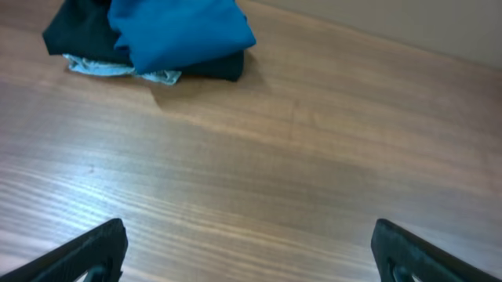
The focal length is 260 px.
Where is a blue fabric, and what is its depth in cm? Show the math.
Location: (180, 34)
Endpoints: (120, 36), (253, 36)
Size in the image = 253 - 120 = 133 px
Real size ~ 19.0 cm
Depth = focal length * real size / size in the image = 260 * 19.0 / 133 = 37.1 cm
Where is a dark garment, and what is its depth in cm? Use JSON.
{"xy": [79, 35], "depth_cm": 35.9}
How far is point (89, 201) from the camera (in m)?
0.31
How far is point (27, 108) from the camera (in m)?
0.35
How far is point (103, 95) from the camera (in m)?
0.39
